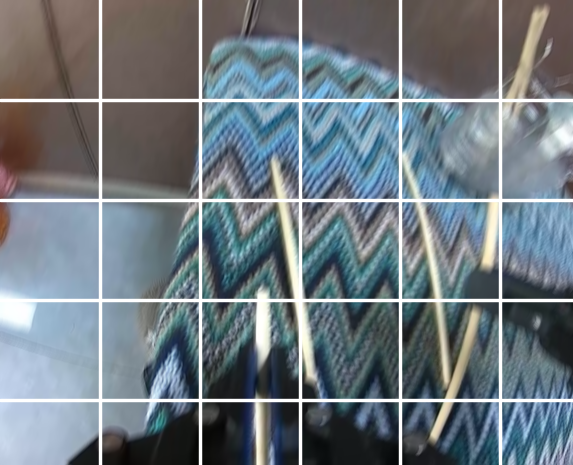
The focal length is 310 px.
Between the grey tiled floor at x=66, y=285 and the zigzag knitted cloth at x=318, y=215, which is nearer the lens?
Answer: The zigzag knitted cloth.
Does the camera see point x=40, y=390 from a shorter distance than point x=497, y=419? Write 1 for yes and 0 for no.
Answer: 0
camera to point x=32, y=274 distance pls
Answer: 519 millimeters.
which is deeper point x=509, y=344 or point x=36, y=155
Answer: Point x=36, y=155.
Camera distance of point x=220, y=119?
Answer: 208 millimeters.
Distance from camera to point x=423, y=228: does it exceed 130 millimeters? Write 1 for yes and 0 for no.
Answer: 1
